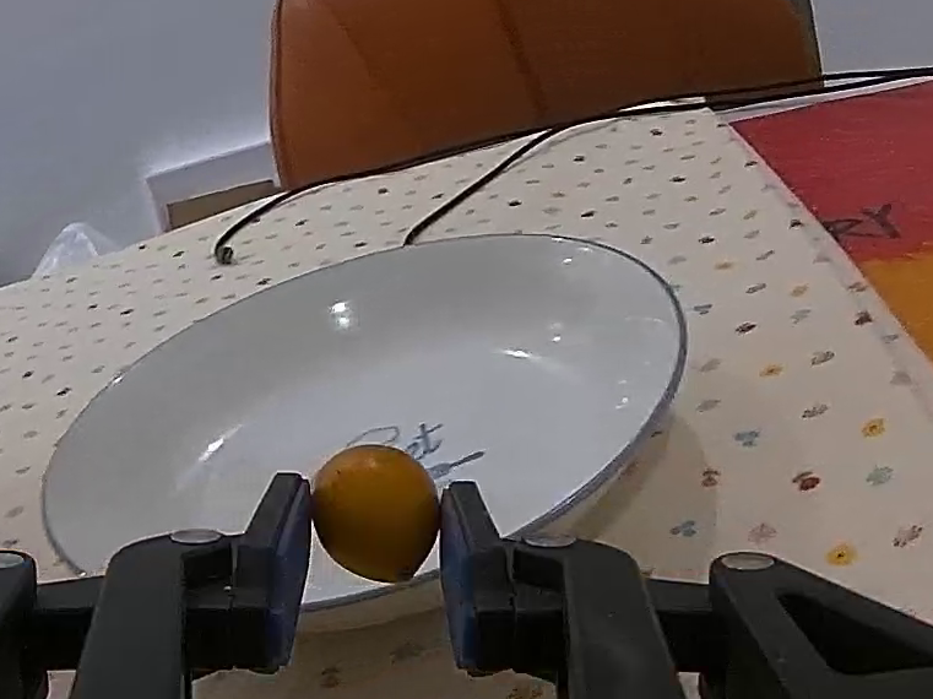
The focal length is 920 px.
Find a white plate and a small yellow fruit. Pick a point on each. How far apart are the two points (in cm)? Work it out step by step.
White plate: at (522, 362), depth ≈ 32.6 cm
Small yellow fruit: at (372, 496), depth ≈ 13.6 cm
Gap across the image ≈ 5.2 cm
Depth gap = 32.6 − 13.6 = 19.0 cm
Distance = √(gap across the image² + depth gap²) = √(5.2² + 19.0²) = 19.7 cm
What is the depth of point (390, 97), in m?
0.727
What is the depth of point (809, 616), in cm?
7.9
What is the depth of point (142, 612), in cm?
7.9
